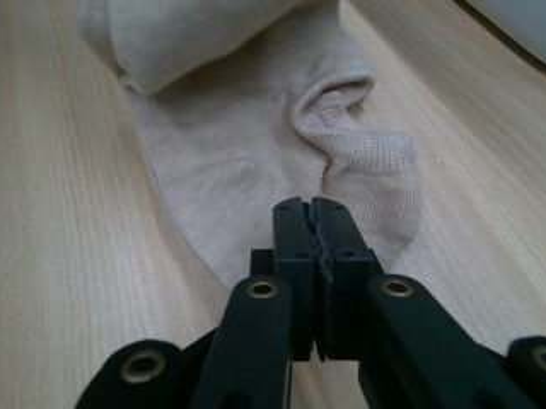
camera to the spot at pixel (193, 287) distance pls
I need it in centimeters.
Approx. 11.1cm
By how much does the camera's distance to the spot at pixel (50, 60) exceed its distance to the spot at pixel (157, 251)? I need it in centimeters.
Approx. 4.5cm
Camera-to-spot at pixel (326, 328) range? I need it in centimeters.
Approx. 6.8cm
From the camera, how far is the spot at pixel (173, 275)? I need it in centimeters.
Approx. 11.4cm
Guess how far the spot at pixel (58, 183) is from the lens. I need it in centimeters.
Approx. 13.2cm
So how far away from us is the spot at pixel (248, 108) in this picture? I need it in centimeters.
Approx. 13.4cm
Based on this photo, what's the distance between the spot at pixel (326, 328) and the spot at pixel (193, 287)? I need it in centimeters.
Approx. 5.4cm
